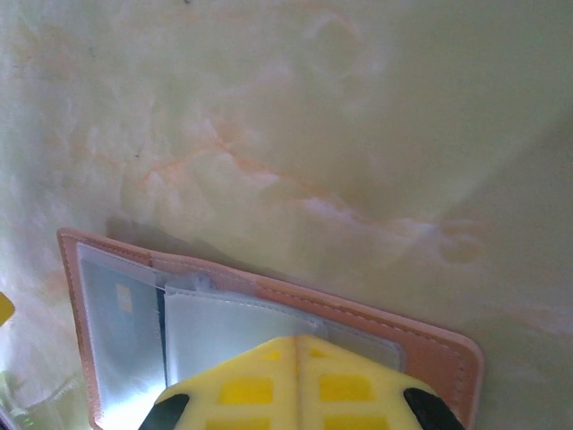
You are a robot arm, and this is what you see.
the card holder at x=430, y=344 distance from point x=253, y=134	0.068m.
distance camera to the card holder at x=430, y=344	0.078m.
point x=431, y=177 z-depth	0.072m.
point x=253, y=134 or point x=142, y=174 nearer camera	Point x=253, y=134.
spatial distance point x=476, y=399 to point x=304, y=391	0.041m.
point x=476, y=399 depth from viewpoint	0.075m.
